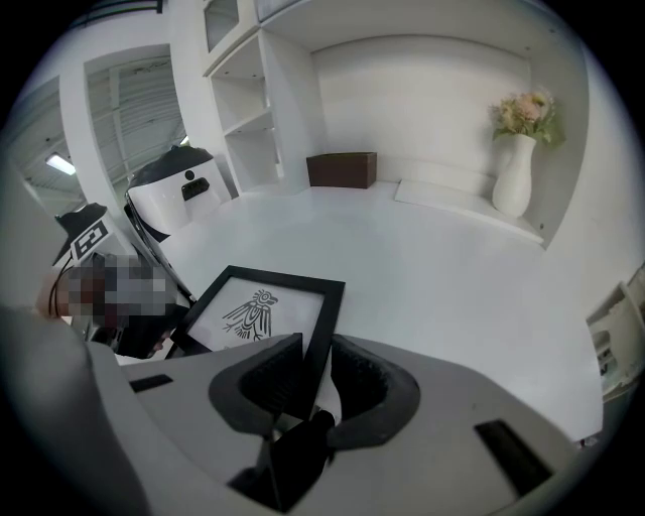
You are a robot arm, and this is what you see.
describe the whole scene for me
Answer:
a black gripper is at a framed drawing by the edge of a white desk. behind it are white shelves and an alcove with a few decorations, and white and black equipment stands on the left near some openings in the wall. part of the left side has been pixelated.
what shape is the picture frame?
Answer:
it's rectangular.
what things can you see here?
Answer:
there's a black picture frame, a vase of flowers, a brown box, white shelves, a white desk, a black gripper and some white and black equipment on the left.
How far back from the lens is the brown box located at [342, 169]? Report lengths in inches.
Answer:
16.2 in
